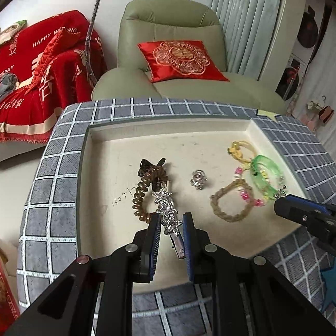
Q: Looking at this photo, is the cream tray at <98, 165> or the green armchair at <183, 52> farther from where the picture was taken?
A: green armchair
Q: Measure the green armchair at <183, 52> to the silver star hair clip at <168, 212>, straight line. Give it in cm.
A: 87.7
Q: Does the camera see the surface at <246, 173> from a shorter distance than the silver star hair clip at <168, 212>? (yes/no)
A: no
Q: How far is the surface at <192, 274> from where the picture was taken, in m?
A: 0.064
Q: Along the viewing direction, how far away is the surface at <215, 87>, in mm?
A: 651
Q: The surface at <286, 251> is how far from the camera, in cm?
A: 14.6
